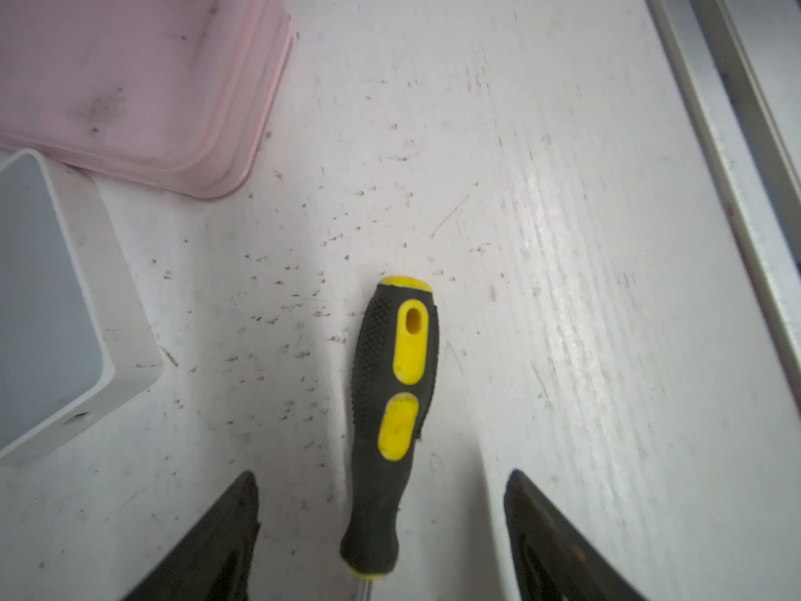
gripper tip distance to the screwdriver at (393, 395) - 2.4 centimetres
